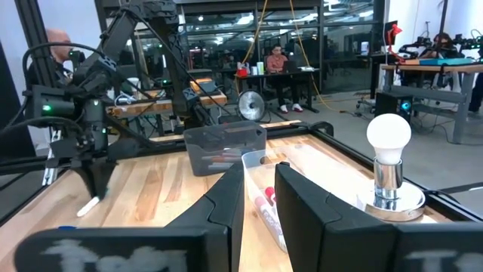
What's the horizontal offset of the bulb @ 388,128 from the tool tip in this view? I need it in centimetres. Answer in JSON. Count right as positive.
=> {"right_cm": 20.6}
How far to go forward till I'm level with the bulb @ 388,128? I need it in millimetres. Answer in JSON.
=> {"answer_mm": 243}
